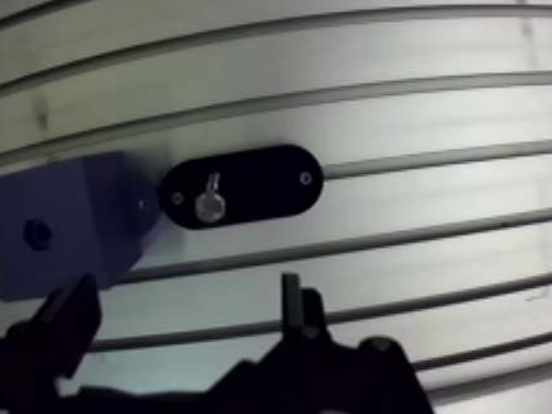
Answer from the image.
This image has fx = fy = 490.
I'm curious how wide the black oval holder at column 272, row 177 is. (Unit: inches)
1.7

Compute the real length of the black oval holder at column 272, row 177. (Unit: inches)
4.2

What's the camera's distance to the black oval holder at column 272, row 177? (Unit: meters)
0.303

